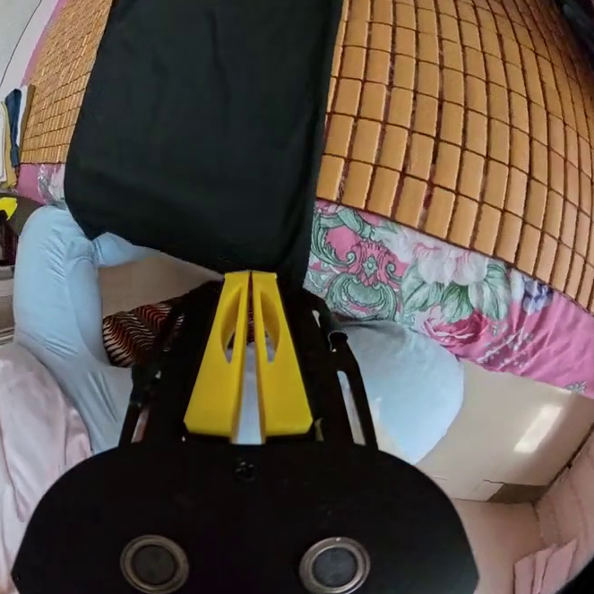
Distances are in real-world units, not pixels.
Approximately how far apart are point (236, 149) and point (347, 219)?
12.2cm

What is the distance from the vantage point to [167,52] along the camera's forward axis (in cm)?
19.0

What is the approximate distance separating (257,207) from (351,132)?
0.345 feet

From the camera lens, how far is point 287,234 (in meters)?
0.214

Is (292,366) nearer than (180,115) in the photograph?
Yes

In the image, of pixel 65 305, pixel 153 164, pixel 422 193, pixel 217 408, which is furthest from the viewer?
pixel 65 305

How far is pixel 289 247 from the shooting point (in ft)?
0.715

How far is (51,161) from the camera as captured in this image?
0.287 metres

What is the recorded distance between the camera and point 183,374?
0.221 ft

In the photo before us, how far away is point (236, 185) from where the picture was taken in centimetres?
21.3

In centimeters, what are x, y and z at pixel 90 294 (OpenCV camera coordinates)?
(-35.7, 0.3, 34.3)

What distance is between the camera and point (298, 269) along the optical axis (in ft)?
0.729

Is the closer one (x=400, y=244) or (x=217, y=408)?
(x=217, y=408)

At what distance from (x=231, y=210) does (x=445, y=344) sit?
239 millimetres

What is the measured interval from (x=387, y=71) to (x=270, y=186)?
15.1 cm

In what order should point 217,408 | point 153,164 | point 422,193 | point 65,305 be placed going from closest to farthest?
point 217,408, point 422,193, point 153,164, point 65,305

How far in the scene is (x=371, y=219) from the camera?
0.646 feet

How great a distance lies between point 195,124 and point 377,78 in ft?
0.603

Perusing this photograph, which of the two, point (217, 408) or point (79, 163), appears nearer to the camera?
point (217, 408)

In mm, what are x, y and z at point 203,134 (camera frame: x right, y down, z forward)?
(-89, -164, 208)

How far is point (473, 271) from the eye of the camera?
0.182m

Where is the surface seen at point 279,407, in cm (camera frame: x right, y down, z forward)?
(-0.4, 3.0, 6.5)

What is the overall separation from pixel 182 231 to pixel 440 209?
248 millimetres
